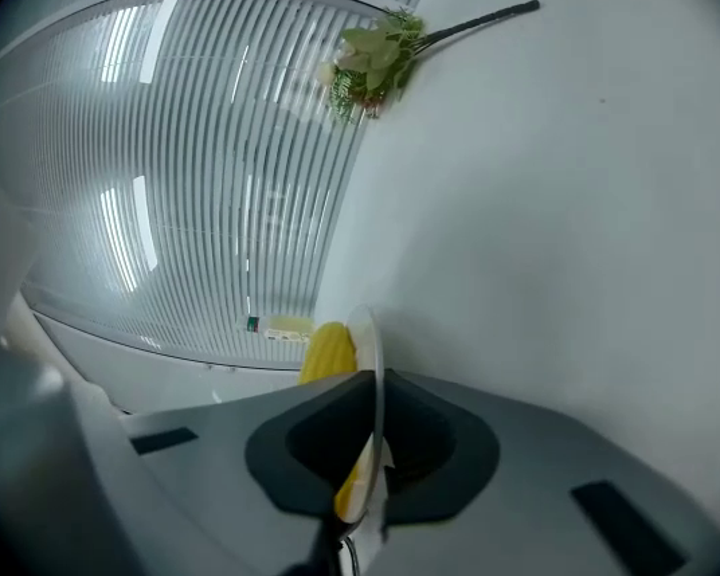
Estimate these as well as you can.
**Question:** what is the distance from camera to the surface at [344, 120] minus the distance to the surface at [504, 288]
Use cm. Digits only.
**Answer:** 17.9

**Question:** From this vantage point, how far off is the surface at [426, 321] (cm)? Digits only.
**Answer:** 11.9

**Question:** Does the surface at [241, 168] fall at a range of less than 70 centimeters from the camera? Answer yes or no.
**Answer:** yes

**Question:** From the camera's point of view, which is nearer: the surface at [512, 373] or the surface at [370, 232]?
**Answer:** surface at [512, 373]

**Question:** From the camera, how far is the surface at [245, 381] (cm)? Digits only.
**Answer:** 81.1

**Question:** Length of the straight line joining the surface at [426, 321] and the surface at [245, 381] (cm)? Digits only.
**Answer:** 96.9

